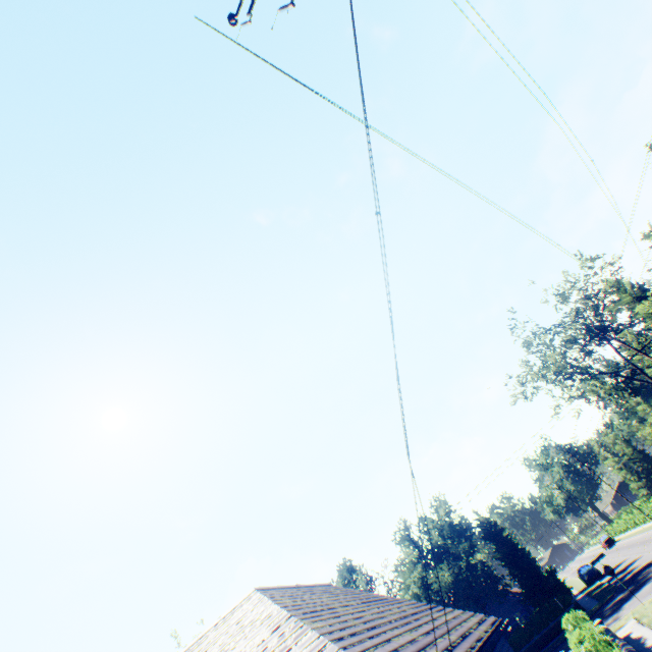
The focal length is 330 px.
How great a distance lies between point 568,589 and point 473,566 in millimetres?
8710

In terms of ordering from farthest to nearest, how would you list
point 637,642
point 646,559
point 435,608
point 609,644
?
point 646,559 > point 637,642 > point 435,608 > point 609,644

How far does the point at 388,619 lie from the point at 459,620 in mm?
2945

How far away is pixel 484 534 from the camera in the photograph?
115 feet

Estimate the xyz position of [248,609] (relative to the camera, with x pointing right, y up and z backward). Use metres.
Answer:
(-2.34, -8.51, -9.78)

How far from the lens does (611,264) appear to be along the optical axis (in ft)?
120

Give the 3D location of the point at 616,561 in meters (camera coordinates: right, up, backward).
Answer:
(33.88, -27.47, -37.97)

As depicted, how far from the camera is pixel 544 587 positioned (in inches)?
1225

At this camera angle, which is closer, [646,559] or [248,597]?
[248,597]

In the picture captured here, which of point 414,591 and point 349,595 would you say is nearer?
point 349,595

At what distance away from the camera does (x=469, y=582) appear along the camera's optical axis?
34.3 m

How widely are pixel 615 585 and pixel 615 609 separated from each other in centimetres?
806

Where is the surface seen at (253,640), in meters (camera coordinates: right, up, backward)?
(-1.82, -7.85, -8.14)

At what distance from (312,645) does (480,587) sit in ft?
120

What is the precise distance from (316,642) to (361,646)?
92 cm

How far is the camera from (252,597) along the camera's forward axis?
10.3m

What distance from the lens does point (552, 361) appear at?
126 feet

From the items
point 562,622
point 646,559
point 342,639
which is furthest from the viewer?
point 646,559

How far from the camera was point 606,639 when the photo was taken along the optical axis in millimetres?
9625

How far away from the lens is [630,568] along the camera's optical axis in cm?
2897

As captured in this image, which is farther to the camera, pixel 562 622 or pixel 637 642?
pixel 562 622

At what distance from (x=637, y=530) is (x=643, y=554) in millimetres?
25832

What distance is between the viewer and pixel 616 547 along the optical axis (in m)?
49.9
